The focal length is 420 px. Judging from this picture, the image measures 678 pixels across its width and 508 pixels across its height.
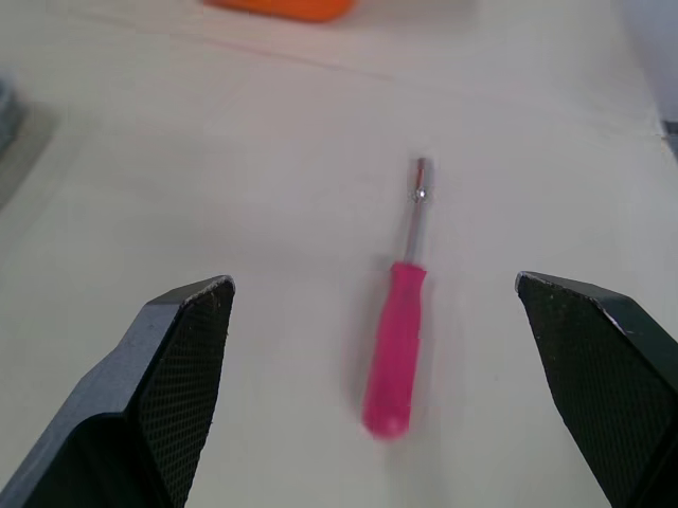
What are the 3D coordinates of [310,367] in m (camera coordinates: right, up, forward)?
(-0.013, -0.051, 0.188)

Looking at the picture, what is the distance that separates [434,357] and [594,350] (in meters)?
0.130

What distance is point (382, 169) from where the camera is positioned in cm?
25.9

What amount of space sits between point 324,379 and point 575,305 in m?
0.129

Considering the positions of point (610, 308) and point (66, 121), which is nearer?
point (610, 308)

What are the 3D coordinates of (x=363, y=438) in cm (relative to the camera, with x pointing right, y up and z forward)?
(1.0, -7.8, 17.6)

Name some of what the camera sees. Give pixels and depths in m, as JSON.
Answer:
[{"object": "pink-handled screwdriver", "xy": [397, 339], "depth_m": 0.192}]

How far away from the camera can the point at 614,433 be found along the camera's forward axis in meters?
0.067

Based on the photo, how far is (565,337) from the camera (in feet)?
0.267

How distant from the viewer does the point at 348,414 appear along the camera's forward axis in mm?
180

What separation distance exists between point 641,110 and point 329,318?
1.044 feet

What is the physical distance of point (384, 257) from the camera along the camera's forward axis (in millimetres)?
225

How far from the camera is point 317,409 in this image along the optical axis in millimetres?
179

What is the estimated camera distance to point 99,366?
62 mm

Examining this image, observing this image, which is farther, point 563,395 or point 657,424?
point 563,395

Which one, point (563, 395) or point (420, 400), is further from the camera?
point (420, 400)

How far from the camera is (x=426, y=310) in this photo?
0.693 feet
